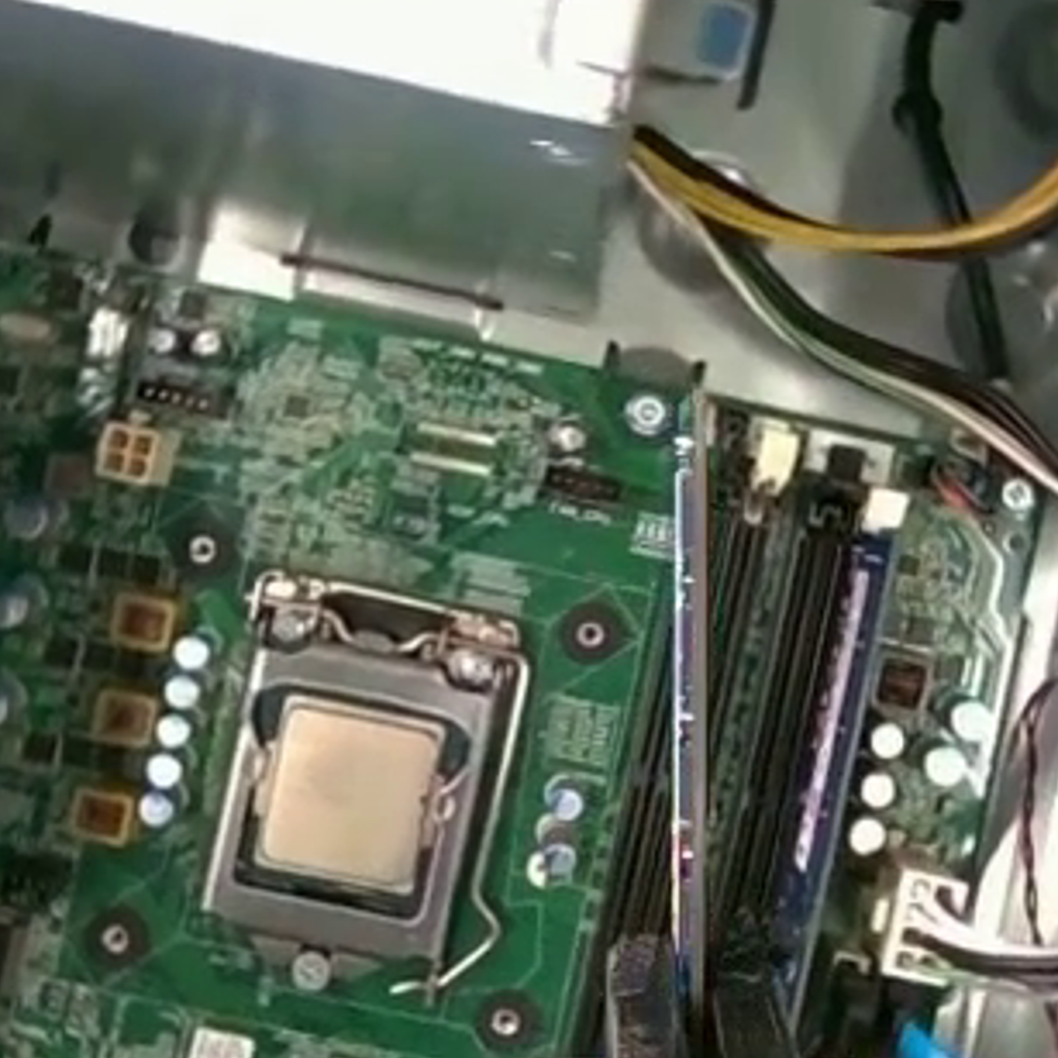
Let me check the distance from the processor socket near (373, 756) to the motherboard near (194, 694).
A. 3 cm
B. 14 cm
C. 7 cm

A

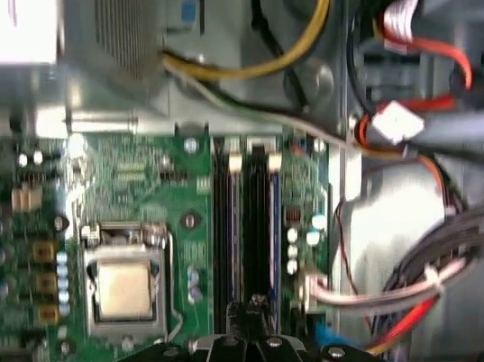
Let me check the distance from the motherboard near (91, 248) to the CPU socket near (125, 279).
A. 5 cm
B. 11 cm
C. 22 cm
D. 3 cm

D

